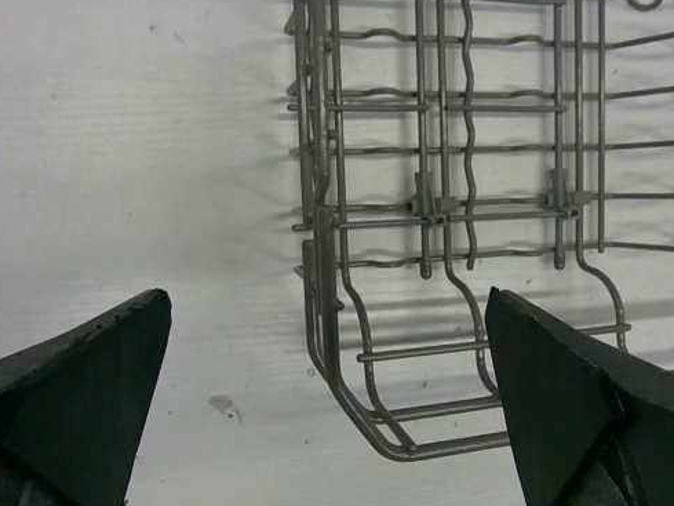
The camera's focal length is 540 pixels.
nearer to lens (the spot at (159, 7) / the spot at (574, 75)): The spot at (159, 7)
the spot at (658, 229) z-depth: 12.7 inches
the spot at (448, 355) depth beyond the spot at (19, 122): 2.3 inches
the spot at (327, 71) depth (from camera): 10.5 inches
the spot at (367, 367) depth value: 11.4 inches
